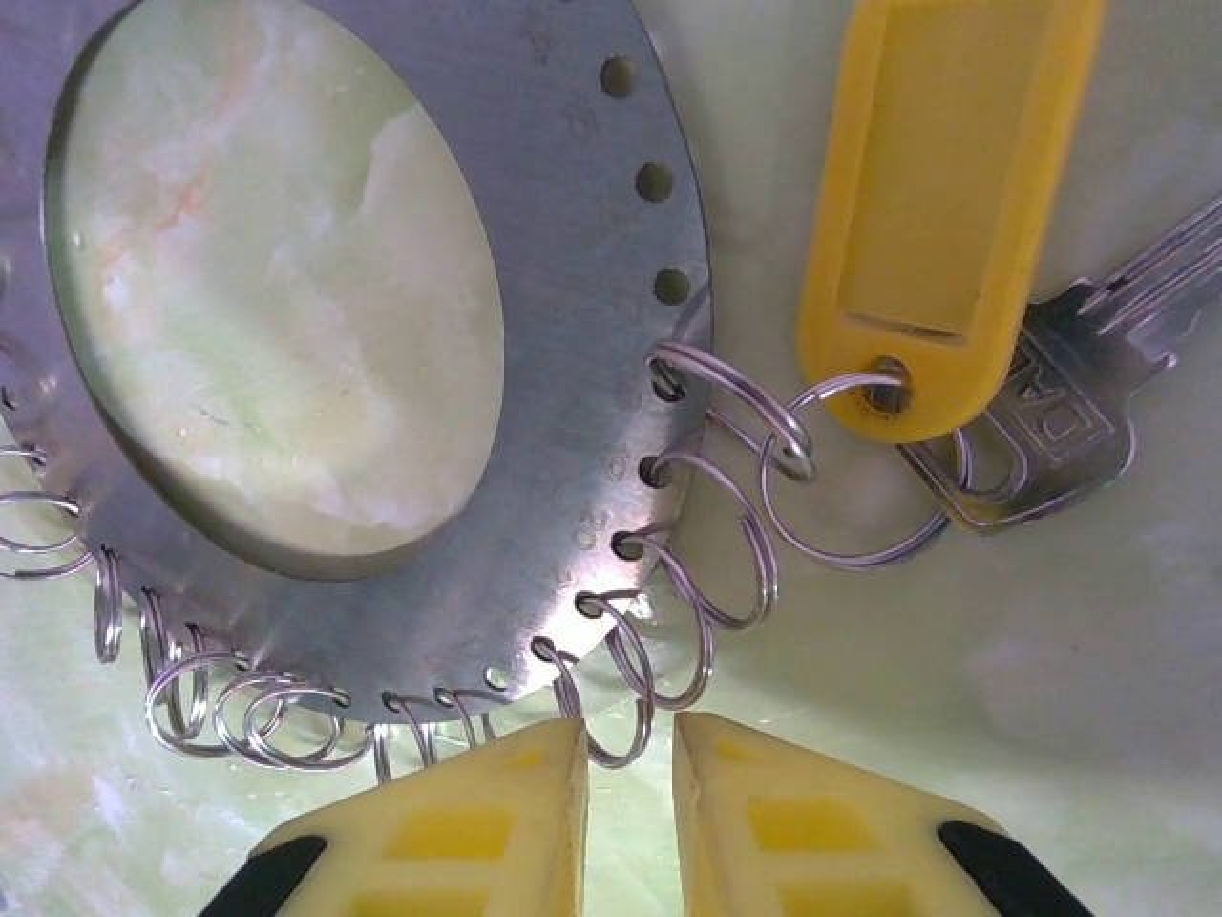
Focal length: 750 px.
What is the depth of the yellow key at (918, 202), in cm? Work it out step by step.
Actual size: about 2.1 cm
Endpoints: (824, 181), (1043, 232)
Size in pixels = sqrt((1043 - 824)^2 + (232 - 181)^2) = 225 px
Distance from the camera = focal length * actual size / size in pixels = 750 * 2.1 / 225 = 7.0 cm
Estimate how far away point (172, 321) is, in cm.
12.1
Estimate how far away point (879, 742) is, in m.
0.10
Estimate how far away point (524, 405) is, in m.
0.10
